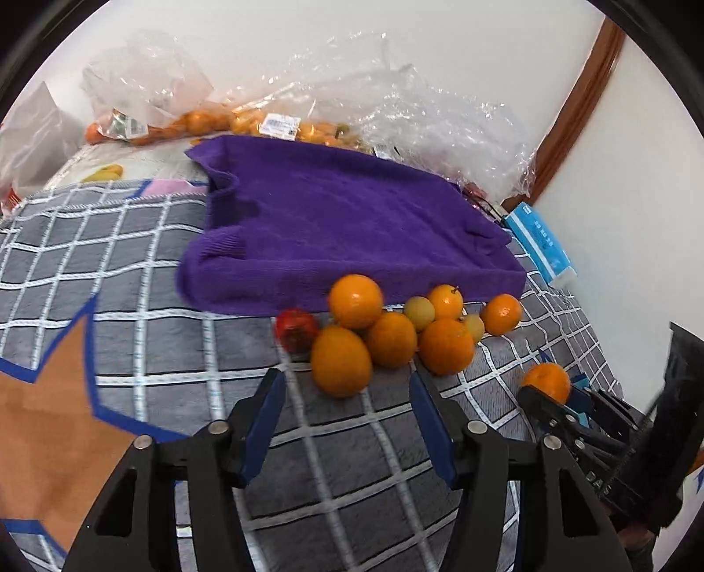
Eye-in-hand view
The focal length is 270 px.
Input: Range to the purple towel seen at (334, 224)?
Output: 9.3 in
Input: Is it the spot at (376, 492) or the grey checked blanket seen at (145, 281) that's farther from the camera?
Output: the grey checked blanket seen at (145, 281)
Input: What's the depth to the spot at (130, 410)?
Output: 3.7 in
